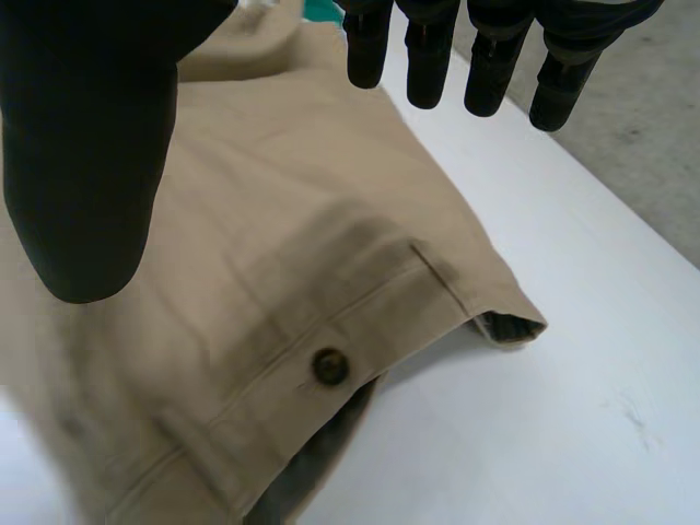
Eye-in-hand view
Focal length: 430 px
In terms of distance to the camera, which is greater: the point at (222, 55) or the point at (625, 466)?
Comparing how far the point at (222, 55) and the point at (625, 466) are from the camera, the farther is the point at (222, 55).

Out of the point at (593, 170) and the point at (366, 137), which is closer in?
Comparing how far the point at (593, 170) and the point at (366, 137) are from the camera, the nearer is the point at (366, 137).

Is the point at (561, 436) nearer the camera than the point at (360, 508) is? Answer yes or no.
no

